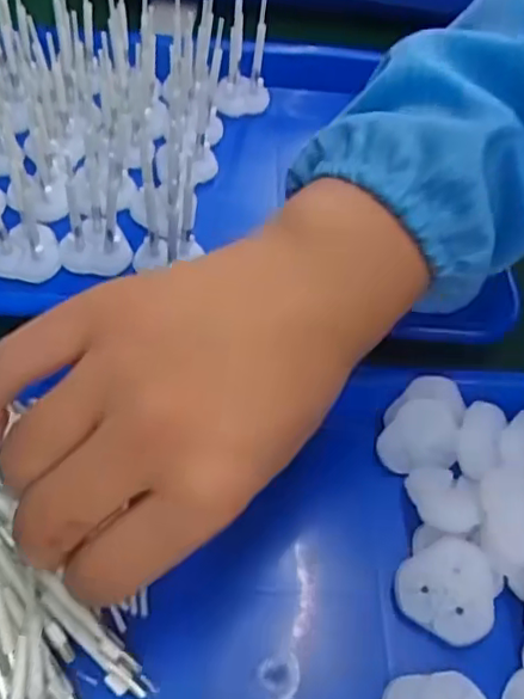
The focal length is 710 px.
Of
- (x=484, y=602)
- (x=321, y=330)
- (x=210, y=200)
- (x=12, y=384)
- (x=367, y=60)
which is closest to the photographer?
(x=12, y=384)

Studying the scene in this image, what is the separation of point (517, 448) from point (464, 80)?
0.16 metres

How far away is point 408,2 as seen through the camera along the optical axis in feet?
1.82

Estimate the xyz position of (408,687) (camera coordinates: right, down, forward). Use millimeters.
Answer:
(53, 122, 269)

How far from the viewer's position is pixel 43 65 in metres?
0.42

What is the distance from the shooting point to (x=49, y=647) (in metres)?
0.27

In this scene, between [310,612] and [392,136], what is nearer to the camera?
[392,136]

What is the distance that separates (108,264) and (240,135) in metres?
0.14

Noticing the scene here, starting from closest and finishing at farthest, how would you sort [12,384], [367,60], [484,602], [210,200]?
[12,384], [484,602], [210,200], [367,60]

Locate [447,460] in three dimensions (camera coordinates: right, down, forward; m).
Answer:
(0.083, 0.049, 0.323)

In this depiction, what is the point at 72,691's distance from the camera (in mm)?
262

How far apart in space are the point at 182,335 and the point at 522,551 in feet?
0.55

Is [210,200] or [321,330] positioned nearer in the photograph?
[321,330]

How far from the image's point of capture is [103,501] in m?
0.22

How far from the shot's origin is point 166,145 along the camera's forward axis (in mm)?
427

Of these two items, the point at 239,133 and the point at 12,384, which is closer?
the point at 12,384

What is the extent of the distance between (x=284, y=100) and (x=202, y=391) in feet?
1.09

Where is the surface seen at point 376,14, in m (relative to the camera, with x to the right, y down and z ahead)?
(0.094, -0.277, 0.569)

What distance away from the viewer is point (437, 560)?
0.953 ft

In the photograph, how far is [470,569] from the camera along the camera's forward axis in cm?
28.8

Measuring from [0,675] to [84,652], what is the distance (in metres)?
0.03

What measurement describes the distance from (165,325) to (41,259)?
0.545 ft

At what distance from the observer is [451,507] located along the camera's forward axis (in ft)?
0.99
